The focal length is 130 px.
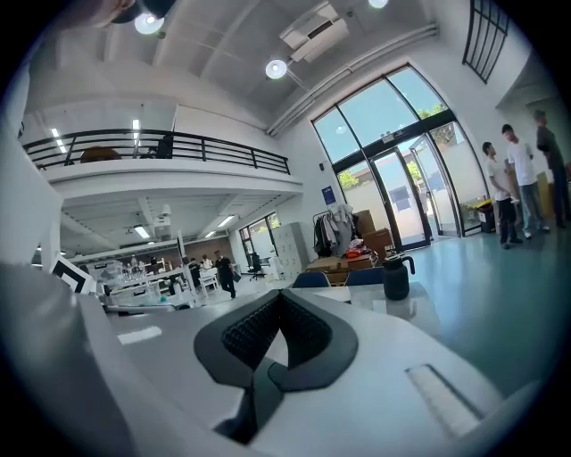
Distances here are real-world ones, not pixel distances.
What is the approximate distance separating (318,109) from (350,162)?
1806 millimetres

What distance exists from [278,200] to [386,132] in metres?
3.540

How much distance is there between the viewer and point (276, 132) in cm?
386.3

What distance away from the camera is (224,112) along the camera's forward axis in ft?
9.087

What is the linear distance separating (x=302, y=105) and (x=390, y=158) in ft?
8.773

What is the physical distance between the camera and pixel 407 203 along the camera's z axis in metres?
2.313

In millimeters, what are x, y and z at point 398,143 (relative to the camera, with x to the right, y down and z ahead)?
(2498, -1751, 2152)

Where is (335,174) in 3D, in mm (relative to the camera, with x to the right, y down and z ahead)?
(1317, -1263, 3243)

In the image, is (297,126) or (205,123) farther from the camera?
(297,126)

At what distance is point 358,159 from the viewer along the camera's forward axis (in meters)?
2.853

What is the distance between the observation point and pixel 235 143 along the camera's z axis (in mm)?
2737

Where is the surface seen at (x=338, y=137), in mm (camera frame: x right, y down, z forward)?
(1453, -2275, 3091)

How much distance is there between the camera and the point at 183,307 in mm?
1409

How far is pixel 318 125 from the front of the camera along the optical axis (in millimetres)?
3407

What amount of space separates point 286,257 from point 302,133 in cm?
373.4

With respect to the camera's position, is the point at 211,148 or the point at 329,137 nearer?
the point at 211,148

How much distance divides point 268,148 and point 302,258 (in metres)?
3.348

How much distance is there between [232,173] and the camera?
2248 millimetres

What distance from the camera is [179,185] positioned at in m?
1.627

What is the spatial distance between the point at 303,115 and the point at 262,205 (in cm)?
327.0
